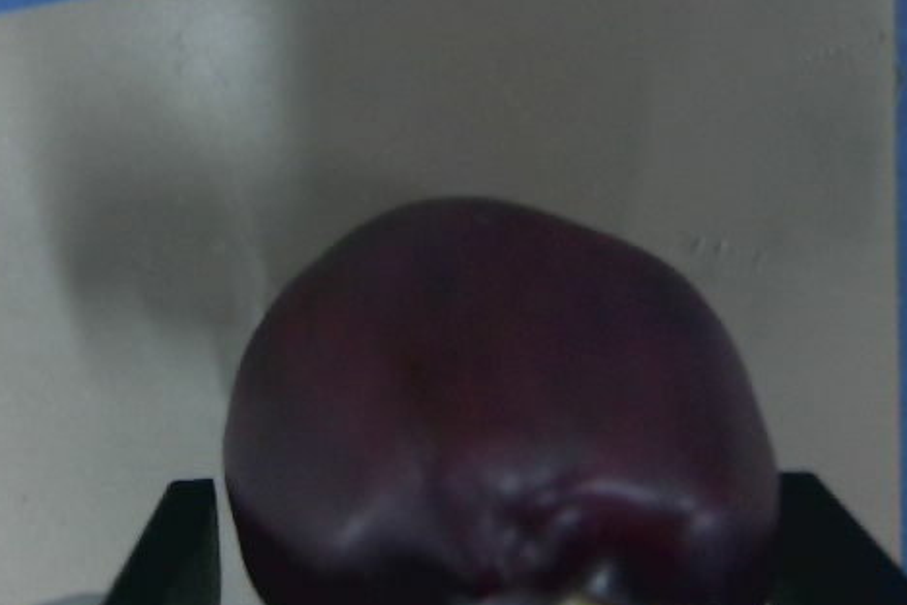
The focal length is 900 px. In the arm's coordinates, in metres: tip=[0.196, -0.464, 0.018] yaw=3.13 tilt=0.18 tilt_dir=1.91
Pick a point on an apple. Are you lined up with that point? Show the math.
Apple: pixel (499, 423)
Going straight down, the gripper lands at: (469, 419)
Gap right in the image ≈ -0.003 m
Gap up in the image ≈ 0.035 m
Image right, in the arm's axes = (cos(yaw), sin(yaw)) = (cos(3.13), sin(3.13)) = (-1.000, 0.012)
Image up, in the arm's axes = (-sin(yaw), cos(yaw)) = (-0.012, -1.000)
Move = gap right * image right + gap up * image up = -0.003 * (-1.000, 0.012) + 0.035 * (-0.012, -1.000) = (0.003, -0.035) m
New position = tip + move = (0.196, -0.464) + (0.003, -0.035) = (0.199, -0.499) m
Distance to move = sqrt(0.003^2 + (-0.035)^2) = 0.035 m
Lined up (within 0.02 m)? 0.035 >= 0.02, so no
